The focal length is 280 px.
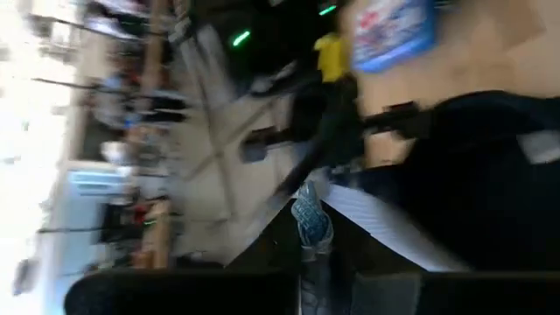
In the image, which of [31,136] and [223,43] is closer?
[223,43]

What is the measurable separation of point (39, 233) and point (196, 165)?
1981 millimetres

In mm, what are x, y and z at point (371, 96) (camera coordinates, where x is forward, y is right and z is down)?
(590, 187, -131)

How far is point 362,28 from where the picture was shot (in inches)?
22.45

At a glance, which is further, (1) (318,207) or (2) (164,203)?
(2) (164,203)

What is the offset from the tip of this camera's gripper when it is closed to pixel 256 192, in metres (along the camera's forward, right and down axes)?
(2.609, -0.249, 0.291)

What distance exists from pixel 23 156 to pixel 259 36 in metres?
4.205

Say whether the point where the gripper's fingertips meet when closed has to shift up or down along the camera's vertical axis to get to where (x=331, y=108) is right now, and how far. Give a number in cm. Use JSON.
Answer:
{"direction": "up", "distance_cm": 6.1}

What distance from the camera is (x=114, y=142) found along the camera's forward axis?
147.65 inches

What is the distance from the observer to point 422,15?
464 millimetres

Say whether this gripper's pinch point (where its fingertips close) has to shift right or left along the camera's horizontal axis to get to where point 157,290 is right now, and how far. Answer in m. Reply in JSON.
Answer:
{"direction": "left", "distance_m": 0.025}

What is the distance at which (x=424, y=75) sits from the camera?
1.618ft

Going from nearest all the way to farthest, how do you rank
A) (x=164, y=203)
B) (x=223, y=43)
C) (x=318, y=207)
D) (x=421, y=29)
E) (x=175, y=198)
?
(x=318, y=207) → (x=223, y=43) → (x=421, y=29) → (x=164, y=203) → (x=175, y=198)

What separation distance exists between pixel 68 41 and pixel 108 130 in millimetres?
1142

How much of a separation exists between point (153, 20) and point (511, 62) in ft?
12.617

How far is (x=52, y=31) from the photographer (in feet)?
10.948

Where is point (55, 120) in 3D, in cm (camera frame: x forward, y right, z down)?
(338.0, -273.0, -47.5)

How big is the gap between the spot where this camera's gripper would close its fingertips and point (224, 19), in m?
0.149

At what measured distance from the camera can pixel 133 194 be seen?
12.795 ft

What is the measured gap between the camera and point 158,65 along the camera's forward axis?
349.0cm

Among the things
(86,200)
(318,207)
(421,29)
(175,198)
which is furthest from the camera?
(175,198)

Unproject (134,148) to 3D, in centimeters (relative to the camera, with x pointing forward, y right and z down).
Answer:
(385.4, -201.6, -15.5)

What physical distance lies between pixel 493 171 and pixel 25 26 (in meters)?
4.557

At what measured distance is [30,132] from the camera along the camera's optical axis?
3244mm

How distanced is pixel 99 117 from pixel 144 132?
1.861ft

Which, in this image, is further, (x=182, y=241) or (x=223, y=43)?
(x=182, y=241)

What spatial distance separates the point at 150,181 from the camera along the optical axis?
4.124 metres
